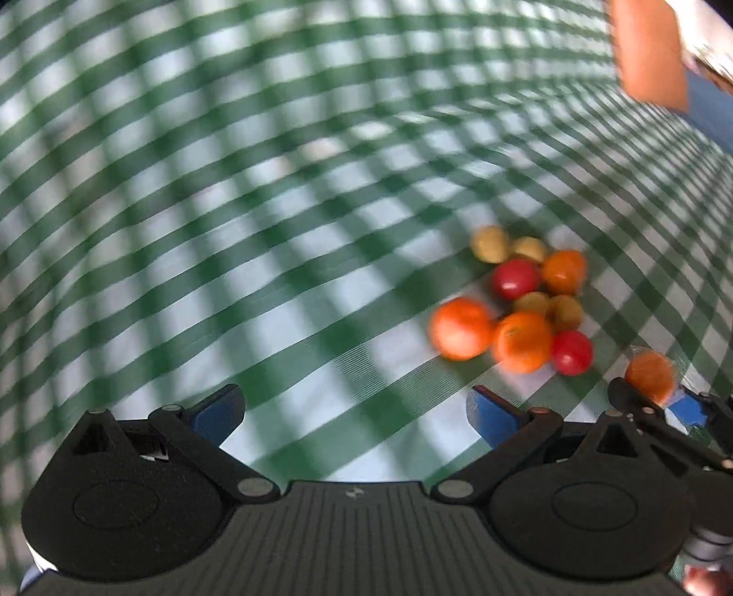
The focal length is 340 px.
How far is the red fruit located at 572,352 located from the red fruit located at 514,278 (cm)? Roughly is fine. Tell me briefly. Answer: Approximately 7 centimetres.
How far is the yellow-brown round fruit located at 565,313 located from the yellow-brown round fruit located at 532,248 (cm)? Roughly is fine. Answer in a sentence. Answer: It comes to 6 centimetres.
